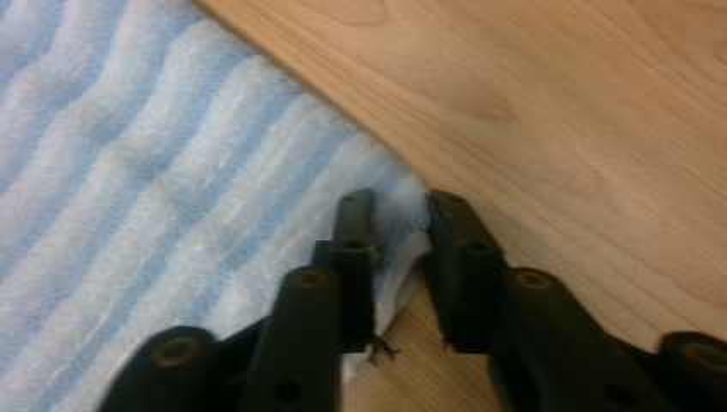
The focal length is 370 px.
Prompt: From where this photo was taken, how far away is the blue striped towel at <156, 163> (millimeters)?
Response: approximately 101 mm

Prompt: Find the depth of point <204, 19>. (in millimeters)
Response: approximately 102 mm

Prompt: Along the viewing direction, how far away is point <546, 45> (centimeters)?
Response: approximately 11.4 cm

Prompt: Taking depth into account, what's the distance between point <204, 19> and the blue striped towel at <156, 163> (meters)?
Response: approximately 0.042 m

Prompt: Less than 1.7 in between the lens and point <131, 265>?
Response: no

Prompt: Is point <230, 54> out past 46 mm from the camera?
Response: yes

